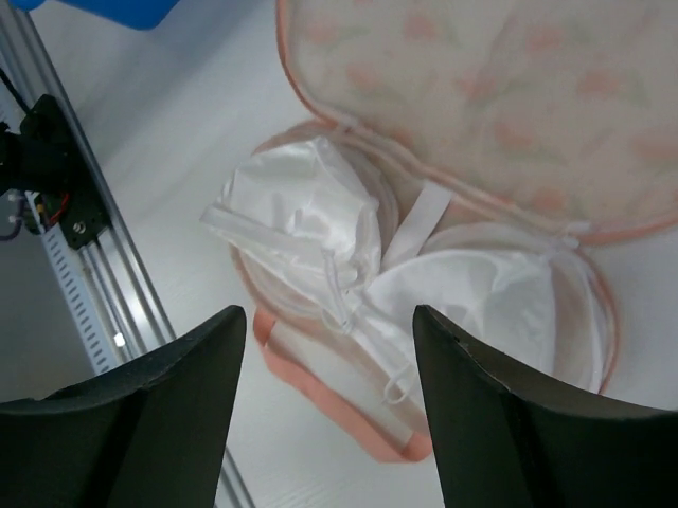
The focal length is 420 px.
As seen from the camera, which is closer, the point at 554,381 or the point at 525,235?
the point at 554,381

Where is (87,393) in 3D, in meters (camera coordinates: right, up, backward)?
(-0.045, -0.024, -0.073)

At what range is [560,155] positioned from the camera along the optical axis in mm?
288

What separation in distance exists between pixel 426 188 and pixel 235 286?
20.7 centimetres

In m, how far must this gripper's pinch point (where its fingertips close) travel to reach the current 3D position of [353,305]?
0.176

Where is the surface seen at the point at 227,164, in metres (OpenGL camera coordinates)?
(-0.111, 0.092, -0.411)

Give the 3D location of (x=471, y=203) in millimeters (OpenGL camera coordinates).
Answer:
(99, 40, -309)

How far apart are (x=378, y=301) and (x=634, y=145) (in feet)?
0.661

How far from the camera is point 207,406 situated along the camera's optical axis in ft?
0.344

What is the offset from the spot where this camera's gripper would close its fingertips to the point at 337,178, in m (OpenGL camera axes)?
(0.003, 0.078, -0.152)

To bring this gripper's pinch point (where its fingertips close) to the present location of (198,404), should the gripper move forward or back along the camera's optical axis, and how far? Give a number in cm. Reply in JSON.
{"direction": "back", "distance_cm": 5.0}

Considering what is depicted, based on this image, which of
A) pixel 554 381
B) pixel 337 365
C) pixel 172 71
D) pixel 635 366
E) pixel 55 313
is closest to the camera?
pixel 554 381

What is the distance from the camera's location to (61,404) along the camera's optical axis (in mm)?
63

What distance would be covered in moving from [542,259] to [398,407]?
0.532ft

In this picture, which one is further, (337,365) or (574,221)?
(337,365)

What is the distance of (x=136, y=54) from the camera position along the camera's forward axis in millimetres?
464

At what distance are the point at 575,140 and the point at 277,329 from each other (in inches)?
11.27

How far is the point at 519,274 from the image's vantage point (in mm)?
294

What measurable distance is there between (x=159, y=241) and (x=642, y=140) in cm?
43.8

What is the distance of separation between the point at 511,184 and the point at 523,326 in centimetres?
10.3

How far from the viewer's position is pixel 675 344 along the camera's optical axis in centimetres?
26.1

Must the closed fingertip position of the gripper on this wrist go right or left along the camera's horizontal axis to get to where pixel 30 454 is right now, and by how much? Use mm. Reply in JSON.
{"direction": "left", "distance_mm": 33}

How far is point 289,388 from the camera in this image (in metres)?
0.384

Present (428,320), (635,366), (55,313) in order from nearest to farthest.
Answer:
(428,320) → (635,366) → (55,313)

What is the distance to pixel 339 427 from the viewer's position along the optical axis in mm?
362

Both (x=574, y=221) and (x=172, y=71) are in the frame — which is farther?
(x=172, y=71)

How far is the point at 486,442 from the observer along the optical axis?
81 millimetres
